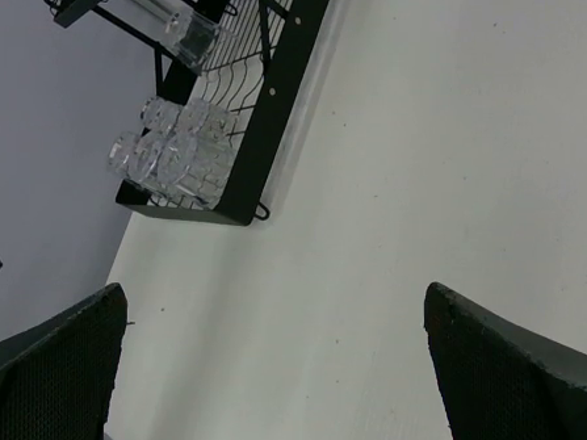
Pixel (x=490, y=277) lies at roughly 369 millimeters from the camera.
Pixel (x=289, y=153) is at a depth of 605 millimeters.
In this image, the depth of pixel (x=294, y=275) is roughly 522 millimeters.
The camera sees pixel (x=221, y=42) at a depth of 817 millimeters.
The distance from the camera to pixel (x=581, y=275) is 325 millimeters.
